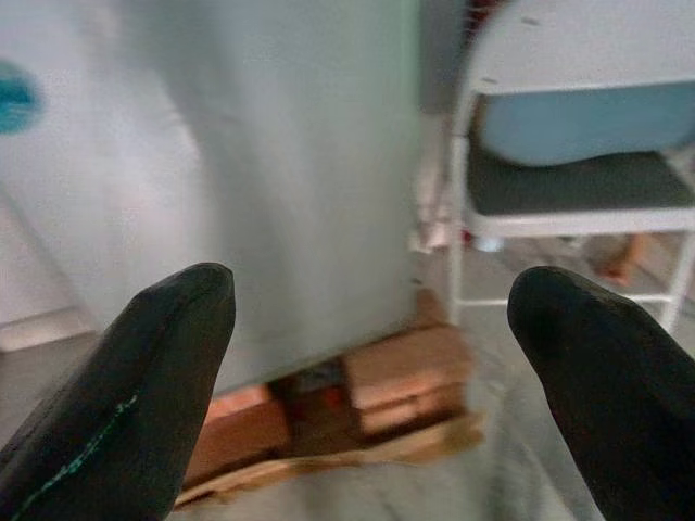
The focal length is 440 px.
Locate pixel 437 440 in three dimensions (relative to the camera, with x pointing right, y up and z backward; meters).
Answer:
(0.153, -0.320, -0.790)

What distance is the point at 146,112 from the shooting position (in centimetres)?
41.3

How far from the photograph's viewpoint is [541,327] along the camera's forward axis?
0.296 feet

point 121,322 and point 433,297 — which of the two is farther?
point 433,297

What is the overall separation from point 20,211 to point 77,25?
0.609ft

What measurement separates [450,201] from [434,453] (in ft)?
1.49

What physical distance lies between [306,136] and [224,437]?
0.58 metres

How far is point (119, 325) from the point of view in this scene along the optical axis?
7.0 cm

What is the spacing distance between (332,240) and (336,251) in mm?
20

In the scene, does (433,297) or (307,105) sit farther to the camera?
(433,297)

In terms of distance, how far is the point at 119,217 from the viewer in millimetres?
462

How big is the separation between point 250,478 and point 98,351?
0.78 meters

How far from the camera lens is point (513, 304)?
3.95 inches

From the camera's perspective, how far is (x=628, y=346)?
67 millimetres

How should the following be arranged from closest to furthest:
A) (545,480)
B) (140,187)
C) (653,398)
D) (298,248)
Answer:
(653,398), (140,187), (298,248), (545,480)

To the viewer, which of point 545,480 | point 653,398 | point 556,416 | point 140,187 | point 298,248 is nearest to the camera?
point 653,398

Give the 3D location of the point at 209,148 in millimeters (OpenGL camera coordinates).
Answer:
(-147, 117, -456)

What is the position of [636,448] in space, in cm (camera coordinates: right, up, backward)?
(4.2, -2.8, -6.5)

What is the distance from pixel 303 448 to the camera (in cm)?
80.1

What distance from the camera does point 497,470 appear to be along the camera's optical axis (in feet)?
2.58

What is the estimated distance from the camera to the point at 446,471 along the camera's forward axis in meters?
0.79

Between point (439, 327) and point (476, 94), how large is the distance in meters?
0.40

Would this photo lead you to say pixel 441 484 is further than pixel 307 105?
Yes
